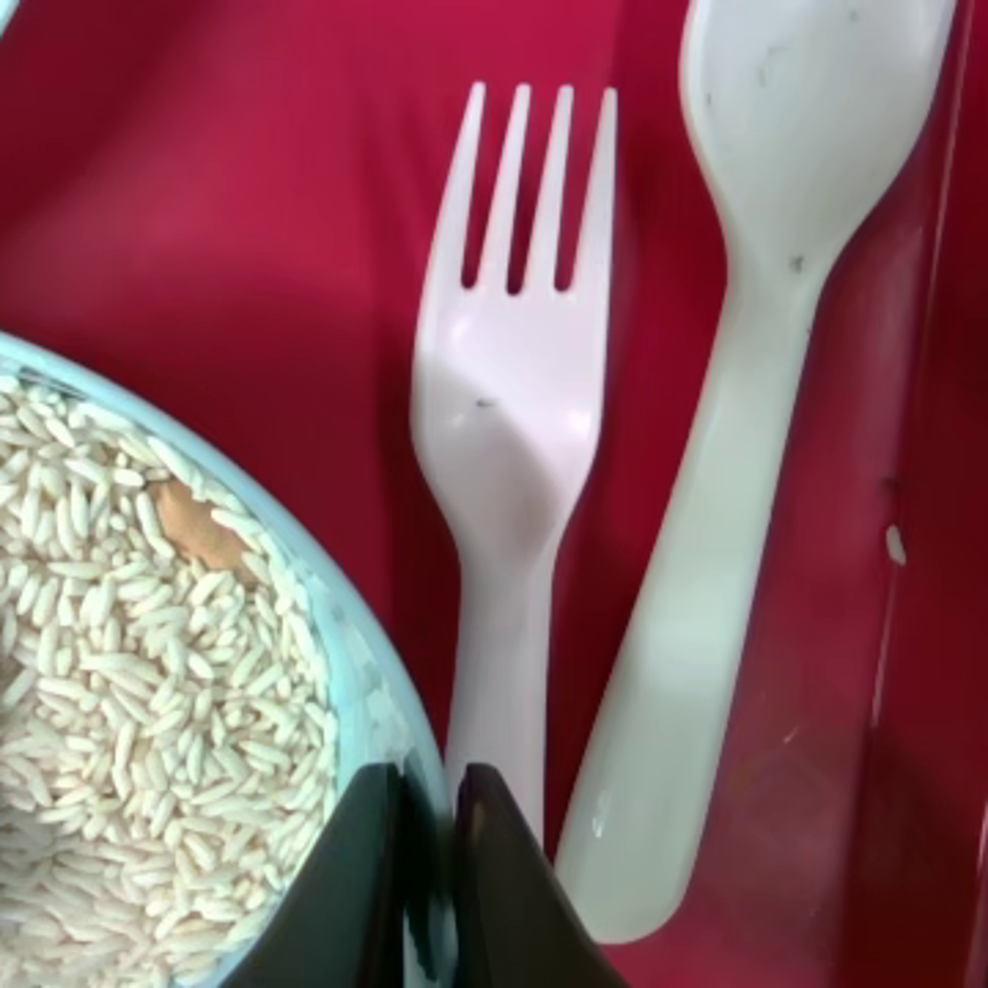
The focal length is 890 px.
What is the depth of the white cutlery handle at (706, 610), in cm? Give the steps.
True span ≈ 1.6 cm
Opposite edges: (639, 594), (749, 621)
Apparent span = √((749 - 639)² + (621 - 594)²) = 113 px
Distance from the camera = focal length · true span / apparent span = 890 · 1.6 / 113 = 12.6 cm
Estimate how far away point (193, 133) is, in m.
0.106
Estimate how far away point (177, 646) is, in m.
0.112
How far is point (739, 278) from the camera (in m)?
0.110
